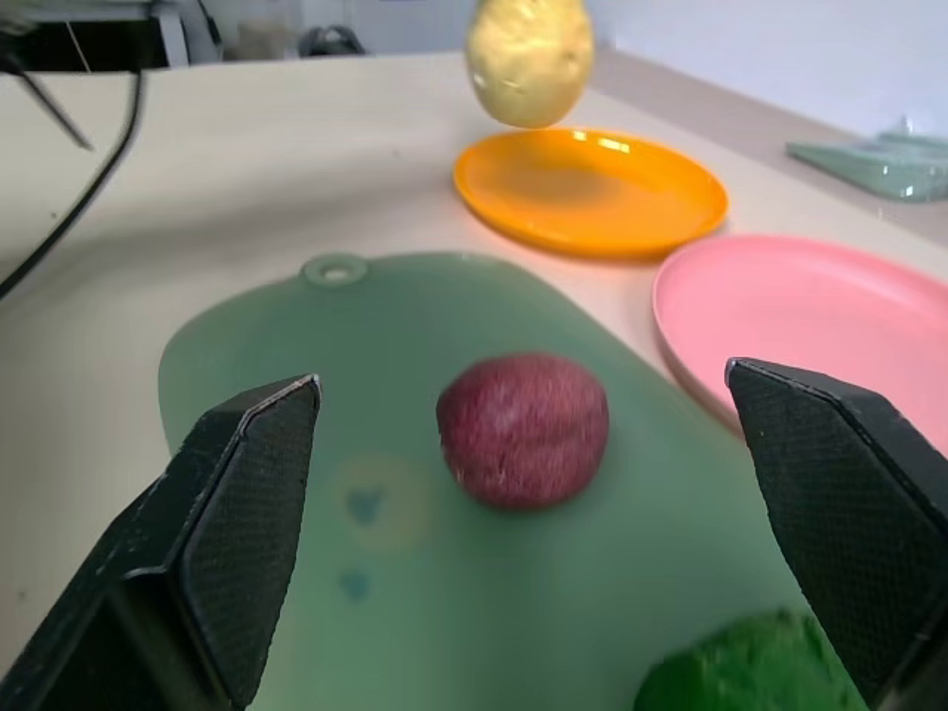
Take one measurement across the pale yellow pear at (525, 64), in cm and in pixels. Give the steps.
Physical size ~ 7.1 cm
Opposite edges: (467, 64), (593, 64)
Size in the image = 593 - 467 = 126 px
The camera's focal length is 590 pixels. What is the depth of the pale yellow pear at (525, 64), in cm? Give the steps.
Distance from the camera = focal length * physical size / size in the image = 590 * 7.1 / 126 = 33.2 cm
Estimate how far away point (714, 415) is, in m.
0.267
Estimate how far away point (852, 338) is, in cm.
31.7
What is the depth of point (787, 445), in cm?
8.3
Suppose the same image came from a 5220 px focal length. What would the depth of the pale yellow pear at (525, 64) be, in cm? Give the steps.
Distance from the camera = focal length * physical size / size in the image = 5220 * 7.1 / 126 = 294.1 cm
